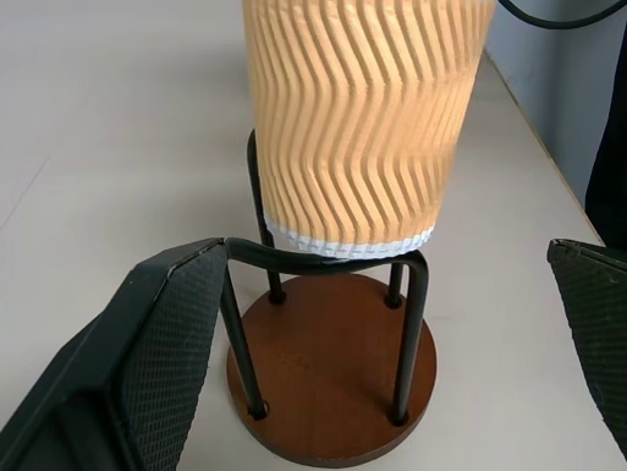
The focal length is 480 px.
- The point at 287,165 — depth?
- 0.128 m
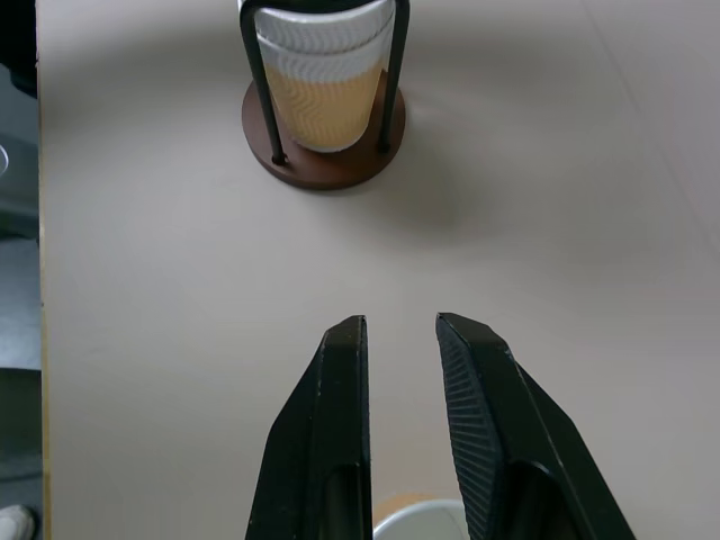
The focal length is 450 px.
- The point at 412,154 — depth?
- 0.284 m
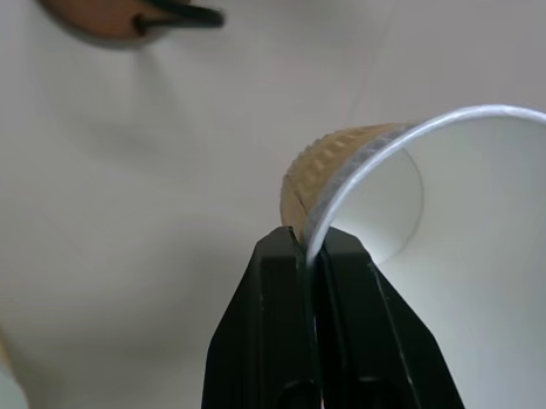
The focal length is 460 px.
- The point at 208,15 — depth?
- 0.180 m
